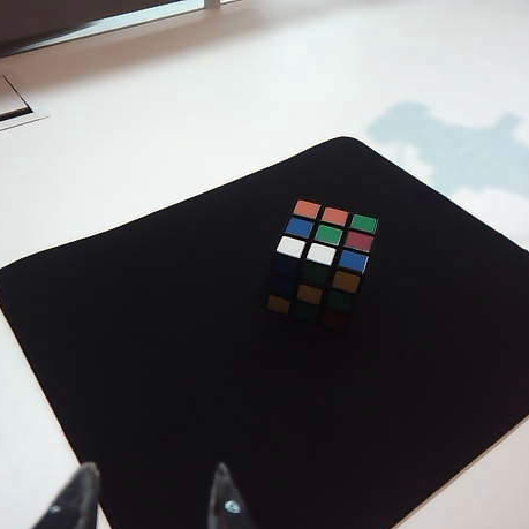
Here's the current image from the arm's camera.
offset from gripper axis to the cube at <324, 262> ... 3.2 inches to the right; 2.8 inches down
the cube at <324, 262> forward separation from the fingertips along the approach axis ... 9.0 inches
